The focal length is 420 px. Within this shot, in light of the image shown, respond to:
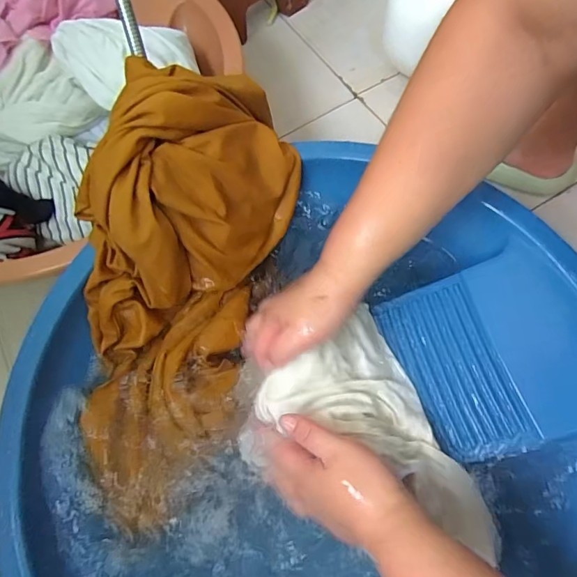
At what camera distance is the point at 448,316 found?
0.39m

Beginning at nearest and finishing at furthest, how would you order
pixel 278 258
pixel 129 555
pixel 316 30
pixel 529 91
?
pixel 529 91, pixel 129 555, pixel 278 258, pixel 316 30

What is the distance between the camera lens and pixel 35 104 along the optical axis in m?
0.49

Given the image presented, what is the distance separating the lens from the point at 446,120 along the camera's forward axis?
279 mm

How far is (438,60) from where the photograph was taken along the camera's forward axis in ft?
0.90

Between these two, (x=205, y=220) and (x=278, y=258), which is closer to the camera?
(x=205, y=220)

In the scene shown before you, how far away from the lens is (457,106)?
0.900 ft

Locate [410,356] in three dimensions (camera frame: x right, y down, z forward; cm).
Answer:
(11.2, 6.3, 38.9)

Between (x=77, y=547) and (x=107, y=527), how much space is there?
2.4 cm

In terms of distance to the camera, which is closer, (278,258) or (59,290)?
(59,290)

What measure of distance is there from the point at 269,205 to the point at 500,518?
32.9 centimetres

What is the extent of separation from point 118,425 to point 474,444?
299mm

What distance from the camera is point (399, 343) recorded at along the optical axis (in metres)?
0.40

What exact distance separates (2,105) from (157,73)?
0.25 m

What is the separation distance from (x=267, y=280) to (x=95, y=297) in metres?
0.16

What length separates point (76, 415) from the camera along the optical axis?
362mm

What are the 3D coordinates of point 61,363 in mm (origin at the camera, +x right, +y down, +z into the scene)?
(-202, 67, 376)

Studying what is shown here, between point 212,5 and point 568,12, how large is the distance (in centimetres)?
44.8

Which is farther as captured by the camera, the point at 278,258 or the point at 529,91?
the point at 278,258

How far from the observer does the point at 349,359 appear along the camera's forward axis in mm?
373

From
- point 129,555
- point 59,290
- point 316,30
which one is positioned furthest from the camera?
point 316,30

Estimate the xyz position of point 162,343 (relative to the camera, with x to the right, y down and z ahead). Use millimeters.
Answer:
(-116, 51, 391)

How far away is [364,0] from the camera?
755 mm
